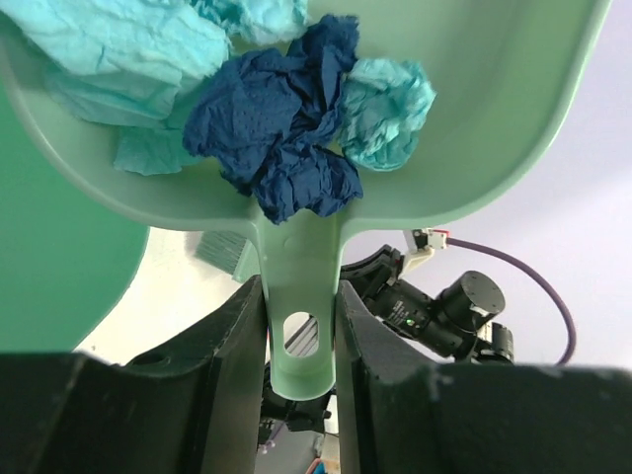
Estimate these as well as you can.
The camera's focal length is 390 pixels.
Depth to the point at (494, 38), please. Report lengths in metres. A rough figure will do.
The camera is 0.11 m from the point at (494, 38).
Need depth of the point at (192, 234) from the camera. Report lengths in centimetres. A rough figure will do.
57 cm.
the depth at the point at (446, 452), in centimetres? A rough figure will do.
It's about 3 cm away.
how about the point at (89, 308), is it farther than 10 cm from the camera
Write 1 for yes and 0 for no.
1
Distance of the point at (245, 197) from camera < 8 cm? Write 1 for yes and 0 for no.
0
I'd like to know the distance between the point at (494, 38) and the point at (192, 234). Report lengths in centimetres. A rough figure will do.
Approximately 52 cm.
